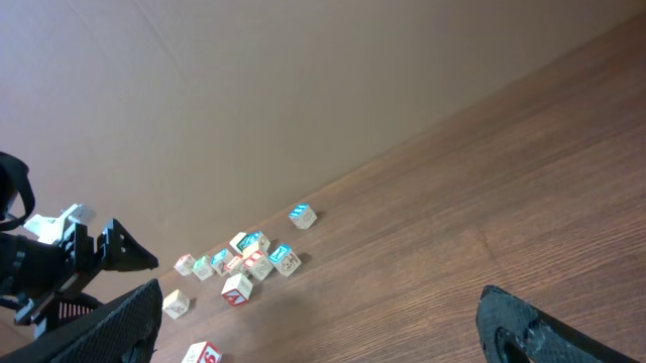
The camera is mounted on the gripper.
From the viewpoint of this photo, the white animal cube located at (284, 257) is 0.459 m away.
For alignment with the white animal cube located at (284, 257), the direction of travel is left.
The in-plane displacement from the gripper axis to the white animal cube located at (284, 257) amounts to 0.052 m to the left and 0.217 m down.
